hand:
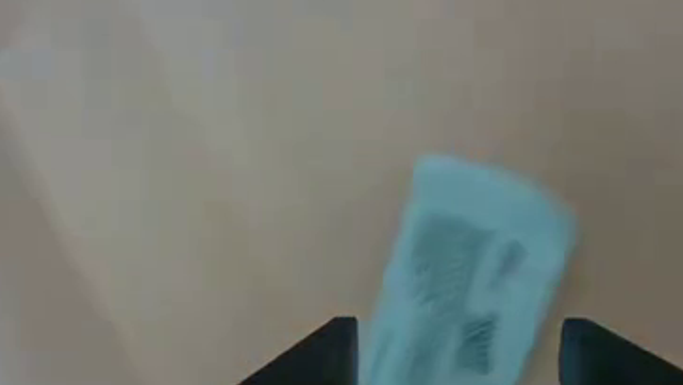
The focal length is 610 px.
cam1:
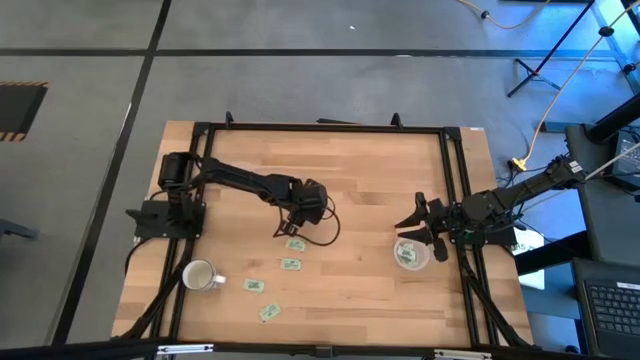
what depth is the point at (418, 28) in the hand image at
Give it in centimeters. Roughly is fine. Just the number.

13

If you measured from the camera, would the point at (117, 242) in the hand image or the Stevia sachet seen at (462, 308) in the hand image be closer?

Stevia sachet seen at (462, 308) in the hand image

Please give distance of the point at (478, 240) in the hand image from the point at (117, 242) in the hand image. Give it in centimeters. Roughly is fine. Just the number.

9

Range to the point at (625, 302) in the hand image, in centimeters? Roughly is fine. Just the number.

12

